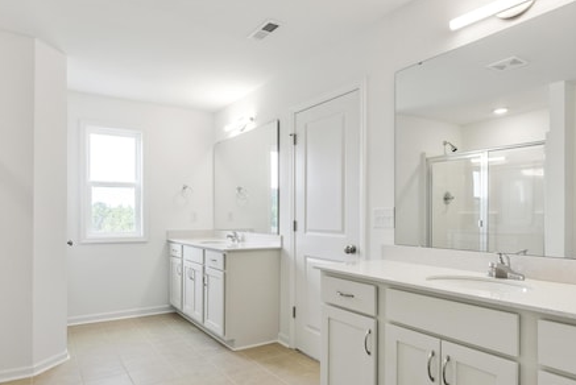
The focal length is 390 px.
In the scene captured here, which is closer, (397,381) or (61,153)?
(397,381)

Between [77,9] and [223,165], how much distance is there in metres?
2.43

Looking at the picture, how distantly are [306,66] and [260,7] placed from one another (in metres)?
0.90

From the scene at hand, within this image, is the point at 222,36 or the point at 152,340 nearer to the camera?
the point at 222,36

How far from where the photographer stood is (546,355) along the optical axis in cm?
126

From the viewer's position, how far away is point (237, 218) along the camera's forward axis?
431 cm

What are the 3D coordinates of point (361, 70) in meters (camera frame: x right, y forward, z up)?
(0.50, 2.81, 0.84)

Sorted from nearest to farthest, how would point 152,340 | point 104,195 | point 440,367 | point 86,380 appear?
point 440,367, point 86,380, point 152,340, point 104,195

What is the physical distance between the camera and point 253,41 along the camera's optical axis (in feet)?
9.82

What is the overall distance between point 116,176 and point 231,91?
1.61 meters

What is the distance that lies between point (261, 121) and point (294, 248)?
134 cm

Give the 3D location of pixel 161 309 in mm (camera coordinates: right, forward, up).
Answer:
(-1500, 4471, -1379)

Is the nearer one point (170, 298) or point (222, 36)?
point (222, 36)

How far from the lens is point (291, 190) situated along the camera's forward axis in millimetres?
3456

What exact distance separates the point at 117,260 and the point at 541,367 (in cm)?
403

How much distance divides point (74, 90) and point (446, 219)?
12.6ft

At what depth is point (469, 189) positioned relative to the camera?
83.9 inches

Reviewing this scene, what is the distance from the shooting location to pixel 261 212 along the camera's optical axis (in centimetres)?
388

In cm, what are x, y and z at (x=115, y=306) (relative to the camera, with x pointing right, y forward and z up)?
(-193, 419, -127)

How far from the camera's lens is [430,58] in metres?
2.34

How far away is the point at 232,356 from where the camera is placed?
3.11 meters

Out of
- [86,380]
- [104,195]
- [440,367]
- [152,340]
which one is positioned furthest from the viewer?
[104,195]

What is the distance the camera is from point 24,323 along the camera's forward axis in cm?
269
